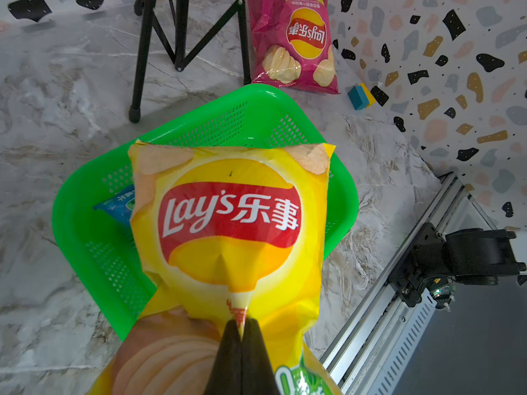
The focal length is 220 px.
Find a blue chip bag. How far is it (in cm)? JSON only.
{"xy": [117, 206], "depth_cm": 26.3}
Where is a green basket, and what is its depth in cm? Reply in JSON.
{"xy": [256, 117], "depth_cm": 40.1}
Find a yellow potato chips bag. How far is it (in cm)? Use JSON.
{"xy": [227, 223], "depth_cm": 10.4}
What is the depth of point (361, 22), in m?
0.609
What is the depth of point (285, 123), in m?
0.392
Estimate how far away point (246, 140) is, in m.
0.436
